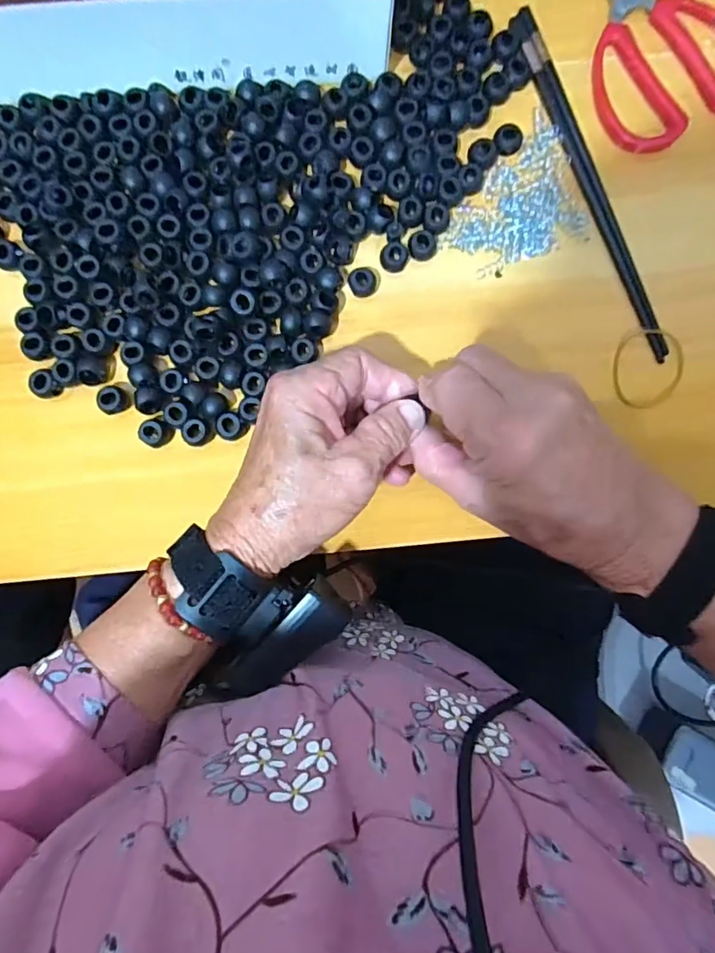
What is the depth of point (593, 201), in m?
0.338
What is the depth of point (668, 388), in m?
0.336
